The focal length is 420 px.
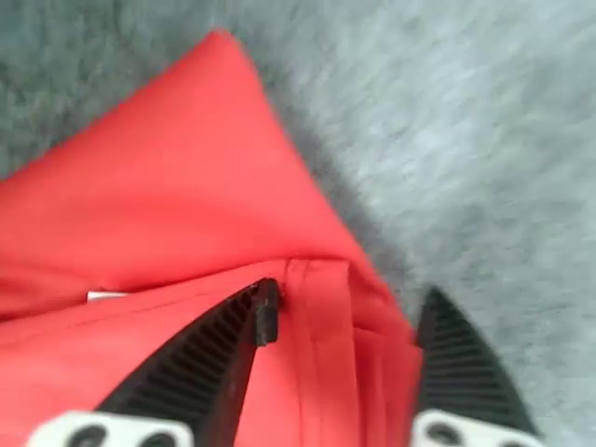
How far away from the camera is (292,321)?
0.14 metres

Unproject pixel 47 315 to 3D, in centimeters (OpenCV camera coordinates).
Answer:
(-8.0, 2.8, 12.9)

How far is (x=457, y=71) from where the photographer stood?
0.399 ft

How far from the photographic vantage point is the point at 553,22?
0.12 m

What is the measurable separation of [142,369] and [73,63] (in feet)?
0.27

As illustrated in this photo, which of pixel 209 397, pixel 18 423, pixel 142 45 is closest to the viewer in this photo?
pixel 209 397

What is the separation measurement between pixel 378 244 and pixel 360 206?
1.5cm

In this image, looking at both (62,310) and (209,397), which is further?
(62,310)

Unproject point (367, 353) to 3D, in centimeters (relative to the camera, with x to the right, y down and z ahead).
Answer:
(2.0, 4.4, 14.3)

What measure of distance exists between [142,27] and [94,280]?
0.07 m

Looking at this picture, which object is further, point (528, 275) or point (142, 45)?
point (528, 275)

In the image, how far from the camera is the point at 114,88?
0.12 m

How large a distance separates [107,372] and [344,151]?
0.339ft

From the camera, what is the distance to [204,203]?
127 mm

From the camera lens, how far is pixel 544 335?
15.8cm

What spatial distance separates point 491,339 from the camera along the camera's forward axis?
0.515 feet

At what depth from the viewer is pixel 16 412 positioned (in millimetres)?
132
